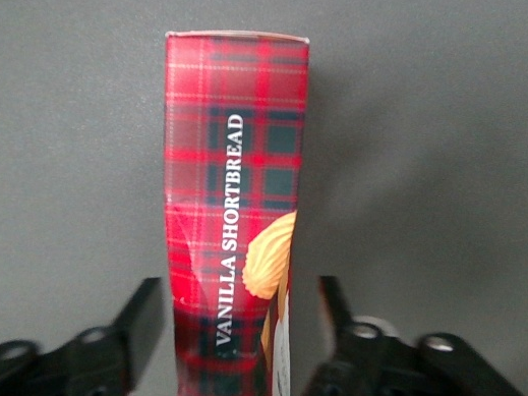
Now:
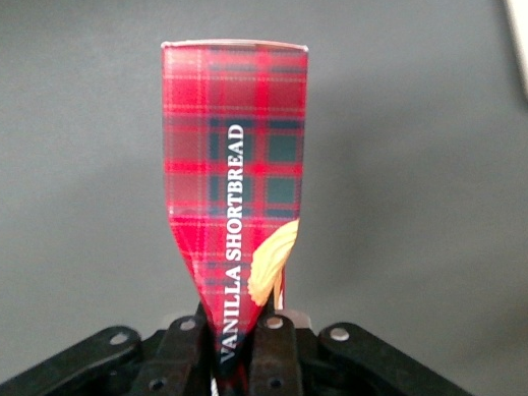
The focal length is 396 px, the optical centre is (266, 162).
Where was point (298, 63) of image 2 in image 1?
moved
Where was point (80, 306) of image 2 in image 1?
out of view
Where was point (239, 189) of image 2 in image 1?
moved
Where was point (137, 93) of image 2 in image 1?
[40, 41]
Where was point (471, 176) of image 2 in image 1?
out of view
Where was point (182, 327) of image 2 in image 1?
on the gripper
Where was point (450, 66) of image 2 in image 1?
out of view
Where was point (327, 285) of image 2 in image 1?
[465, 335]
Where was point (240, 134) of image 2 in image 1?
moved
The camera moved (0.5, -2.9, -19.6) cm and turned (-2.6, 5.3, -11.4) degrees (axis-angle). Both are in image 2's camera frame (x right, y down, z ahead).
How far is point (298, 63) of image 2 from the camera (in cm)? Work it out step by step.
In image 1: it moved, so can't triangulate
Depth ~ 10.7 cm
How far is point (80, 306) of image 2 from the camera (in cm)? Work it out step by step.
In image 1: out of view, so can't triangulate
Depth ~ 42.9 cm
